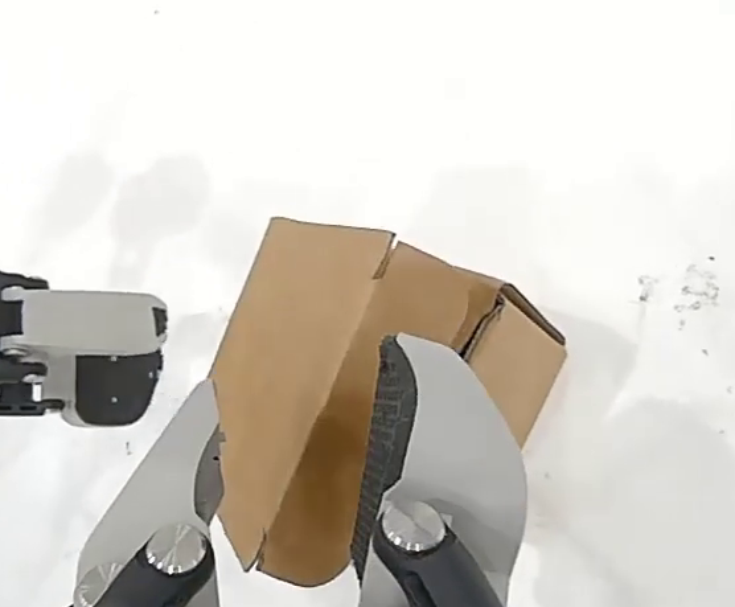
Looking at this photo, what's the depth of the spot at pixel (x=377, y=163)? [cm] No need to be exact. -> 28
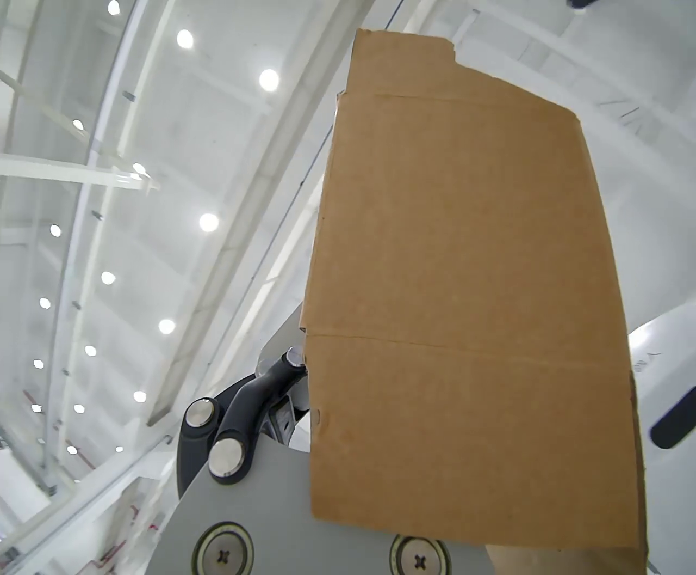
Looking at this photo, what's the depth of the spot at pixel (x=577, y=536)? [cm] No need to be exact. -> 4
